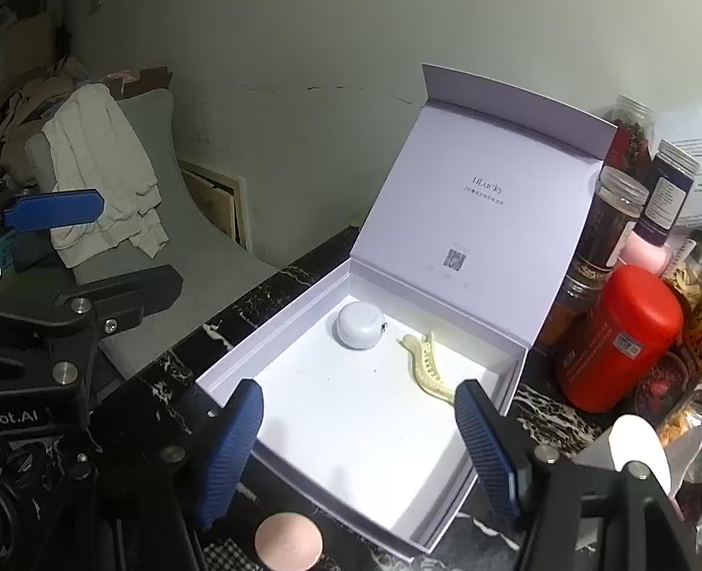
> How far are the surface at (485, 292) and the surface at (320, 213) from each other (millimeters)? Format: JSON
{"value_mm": 506}
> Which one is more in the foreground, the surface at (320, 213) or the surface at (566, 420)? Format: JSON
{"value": "surface at (566, 420)"}
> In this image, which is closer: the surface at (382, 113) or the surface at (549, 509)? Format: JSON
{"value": "surface at (549, 509)"}
